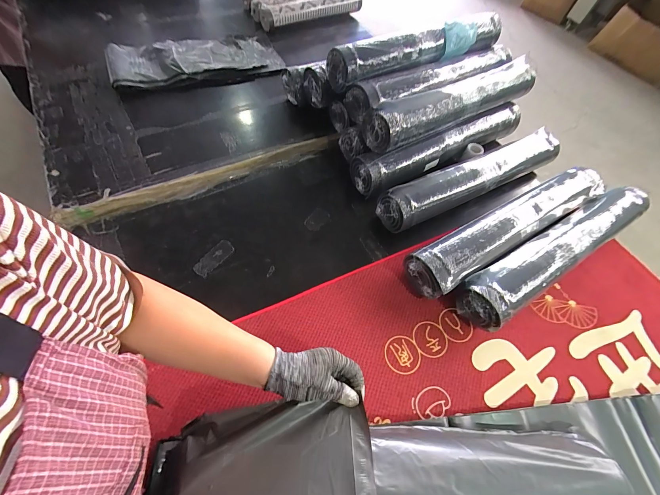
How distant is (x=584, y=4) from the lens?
1.827m

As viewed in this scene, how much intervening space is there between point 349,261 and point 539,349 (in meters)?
0.421

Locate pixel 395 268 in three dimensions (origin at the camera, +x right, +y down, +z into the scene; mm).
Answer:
(148, 48, 645)

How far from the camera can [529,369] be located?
54.8cm

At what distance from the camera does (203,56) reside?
87.1 cm

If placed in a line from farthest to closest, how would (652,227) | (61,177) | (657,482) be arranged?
(652,227)
(61,177)
(657,482)

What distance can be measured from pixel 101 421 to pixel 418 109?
0.706m

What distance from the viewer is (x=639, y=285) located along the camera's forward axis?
64.1 cm

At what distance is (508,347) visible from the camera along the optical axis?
1.858 ft

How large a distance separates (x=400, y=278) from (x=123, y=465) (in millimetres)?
527

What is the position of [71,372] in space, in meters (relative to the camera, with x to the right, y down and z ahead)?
(-0.210, 0.101, 0.231)

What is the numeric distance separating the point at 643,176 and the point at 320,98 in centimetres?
215.6

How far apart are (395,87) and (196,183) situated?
530mm

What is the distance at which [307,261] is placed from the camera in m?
0.643

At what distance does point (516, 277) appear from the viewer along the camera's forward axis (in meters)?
0.566

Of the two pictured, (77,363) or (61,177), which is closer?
(77,363)

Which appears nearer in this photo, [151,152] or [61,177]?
[61,177]

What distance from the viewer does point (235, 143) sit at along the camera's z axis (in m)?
0.836

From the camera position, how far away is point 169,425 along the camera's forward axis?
0.461 meters

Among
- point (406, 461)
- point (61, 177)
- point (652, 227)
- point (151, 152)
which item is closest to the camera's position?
point (406, 461)

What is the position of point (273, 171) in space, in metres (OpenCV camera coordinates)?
(-0.155, -0.207, 0.776)

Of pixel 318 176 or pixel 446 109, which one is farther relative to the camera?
pixel 318 176

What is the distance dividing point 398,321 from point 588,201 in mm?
540
